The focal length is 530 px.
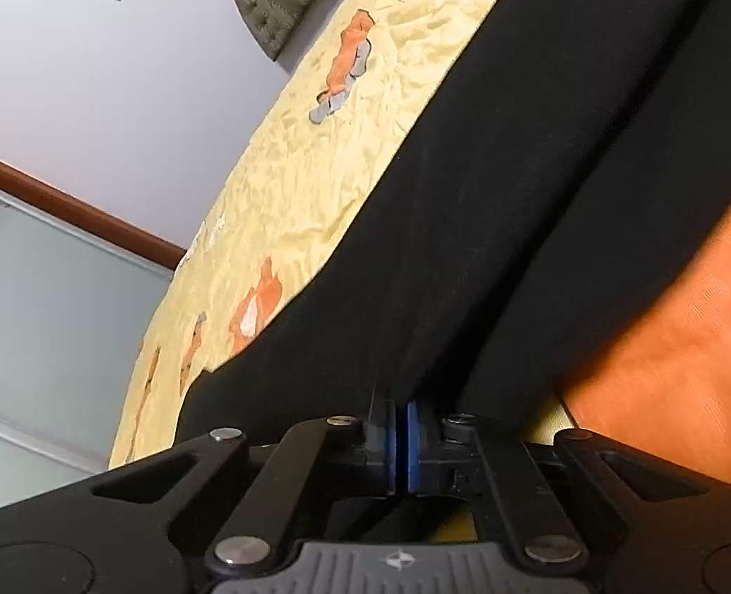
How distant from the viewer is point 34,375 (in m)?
1.13

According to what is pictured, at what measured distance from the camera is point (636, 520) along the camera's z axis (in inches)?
2.35

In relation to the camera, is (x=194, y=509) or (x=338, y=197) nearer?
(x=194, y=509)

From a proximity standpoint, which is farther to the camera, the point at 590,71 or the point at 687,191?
the point at 590,71

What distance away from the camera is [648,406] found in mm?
115

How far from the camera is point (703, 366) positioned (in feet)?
0.35

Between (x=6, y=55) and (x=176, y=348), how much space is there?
50.72 inches

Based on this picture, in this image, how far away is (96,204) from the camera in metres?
1.58

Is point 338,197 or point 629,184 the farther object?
point 338,197

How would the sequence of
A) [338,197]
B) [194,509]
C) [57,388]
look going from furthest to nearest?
[57,388] > [338,197] > [194,509]

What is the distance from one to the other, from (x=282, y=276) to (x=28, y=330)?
1170 mm

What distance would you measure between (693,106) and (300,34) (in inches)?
55.70

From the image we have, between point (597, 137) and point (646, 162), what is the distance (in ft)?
0.05

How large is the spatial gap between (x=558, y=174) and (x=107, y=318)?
1.51 meters

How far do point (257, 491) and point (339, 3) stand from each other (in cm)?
145.6

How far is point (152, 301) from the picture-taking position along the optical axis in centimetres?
157.2

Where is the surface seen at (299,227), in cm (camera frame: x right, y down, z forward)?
(-5.2, -5.5, 41.1)

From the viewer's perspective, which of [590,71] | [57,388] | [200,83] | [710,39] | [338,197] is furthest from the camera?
[200,83]

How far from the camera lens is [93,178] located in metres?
1.52

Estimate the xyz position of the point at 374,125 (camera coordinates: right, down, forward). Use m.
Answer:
(0.005, -0.119, 0.355)

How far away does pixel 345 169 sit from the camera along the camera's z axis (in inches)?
14.54

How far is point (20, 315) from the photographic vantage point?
121.7 cm

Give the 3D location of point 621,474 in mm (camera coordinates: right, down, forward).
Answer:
(43, 31, 78)
